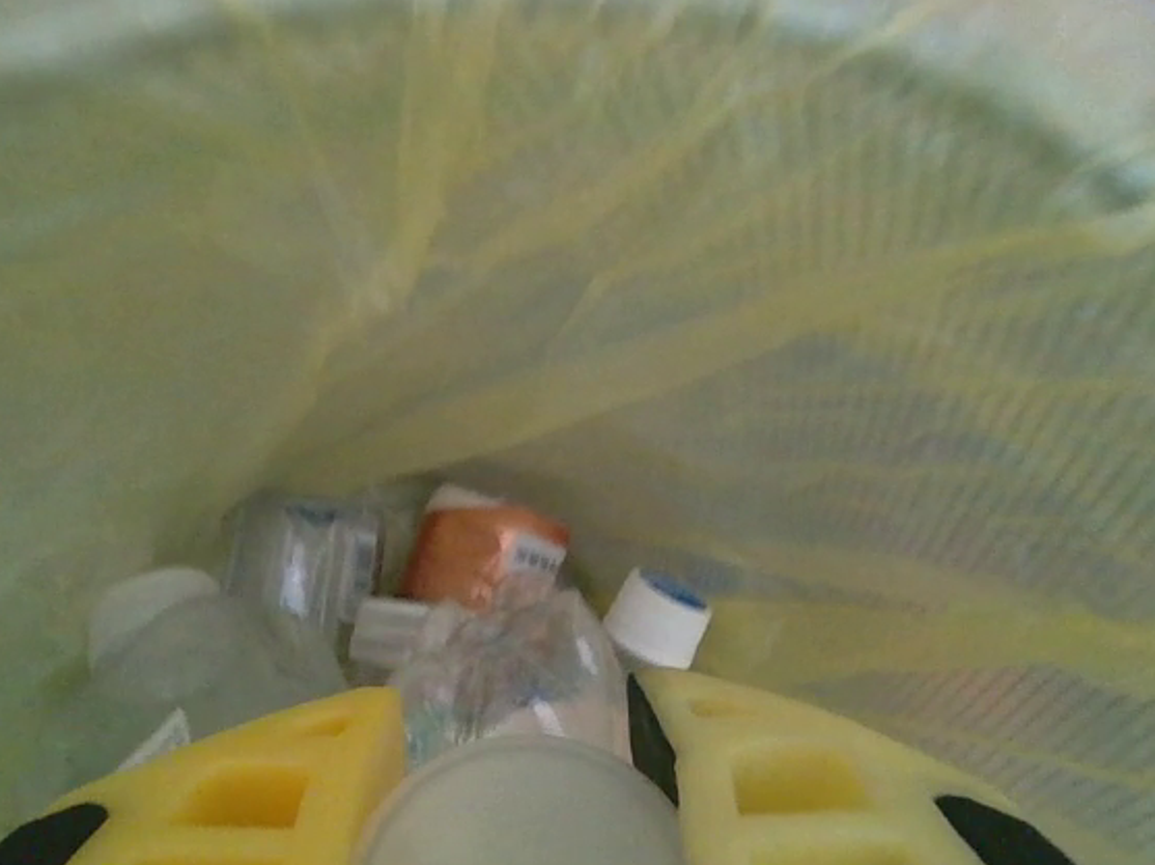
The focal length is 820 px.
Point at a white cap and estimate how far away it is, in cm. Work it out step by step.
Position in the image: (658, 617)
Endpoints: (615, 598), (699, 640)
Span in pixels = sqrt((699 - 615)^2 + (640 - 598)^2) = 94 px
Actual span: about 3.0 cm
Depth = focal length * actual span / span in pixels = 820 * 3.0 / 94 = 26.2 cm
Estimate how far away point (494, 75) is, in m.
0.086
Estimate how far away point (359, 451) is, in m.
0.239
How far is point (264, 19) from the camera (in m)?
0.071
